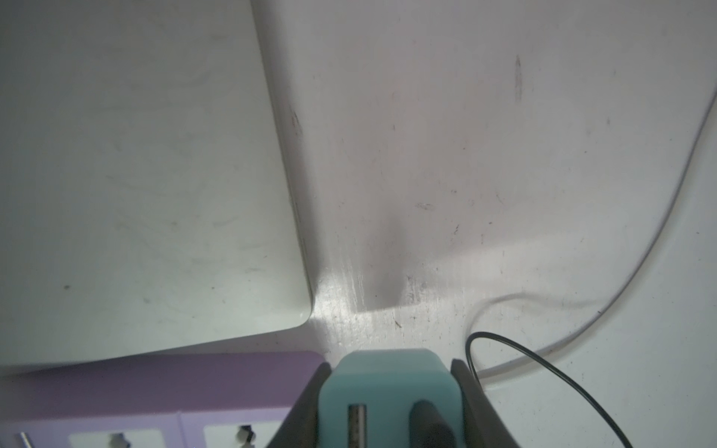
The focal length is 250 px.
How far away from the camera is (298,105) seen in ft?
0.35

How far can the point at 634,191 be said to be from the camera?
0.14 m

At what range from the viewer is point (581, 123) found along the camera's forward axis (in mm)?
126

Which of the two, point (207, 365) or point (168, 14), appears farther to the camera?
point (207, 365)

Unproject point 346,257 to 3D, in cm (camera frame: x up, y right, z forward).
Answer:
(-1.3, -1.0, 12.9)

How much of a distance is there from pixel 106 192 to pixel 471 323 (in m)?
0.18

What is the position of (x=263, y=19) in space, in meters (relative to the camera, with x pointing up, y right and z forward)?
(0.076, -0.040, 0.097)

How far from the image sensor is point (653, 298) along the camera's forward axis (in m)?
0.16

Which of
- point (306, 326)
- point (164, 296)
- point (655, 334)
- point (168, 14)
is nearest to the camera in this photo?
point (168, 14)

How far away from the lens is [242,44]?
0.10m

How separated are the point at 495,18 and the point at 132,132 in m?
0.15

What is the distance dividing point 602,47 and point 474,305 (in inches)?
5.26

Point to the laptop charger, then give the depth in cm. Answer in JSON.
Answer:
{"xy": [387, 392], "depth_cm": 6.9}

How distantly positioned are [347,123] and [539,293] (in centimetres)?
14.0

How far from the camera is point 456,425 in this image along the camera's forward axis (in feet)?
0.21

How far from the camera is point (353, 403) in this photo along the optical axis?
0.07 meters

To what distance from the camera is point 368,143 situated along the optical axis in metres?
0.12

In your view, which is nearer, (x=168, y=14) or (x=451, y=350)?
(x=168, y=14)
